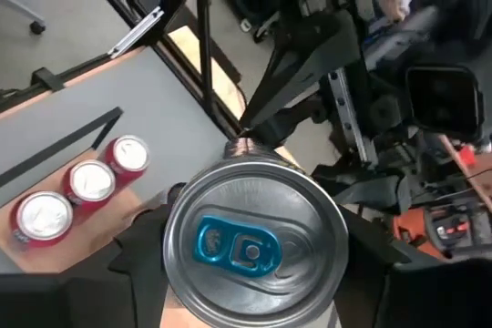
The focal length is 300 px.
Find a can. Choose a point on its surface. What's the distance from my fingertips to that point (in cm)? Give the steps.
Where the fingertips would meet: pixel (233, 216), depth ≈ 10.9 cm
Can: pixel (255, 237), depth ≈ 8.6 cm
Forward = object depth - fingertip depth = 8.6 - 10.9 = -2.3 cm
Right of the fingertips ≈ 0.4 cm
Down from the fingertips ≈ 0.2 cm
Straight-line distance = √(forward² + right² + down²) = √((-2.3)² + 0.4² + 0.2²) = 2.3 cm
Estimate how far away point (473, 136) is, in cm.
17.7
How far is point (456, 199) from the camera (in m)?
2.866
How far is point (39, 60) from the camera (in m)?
1.365
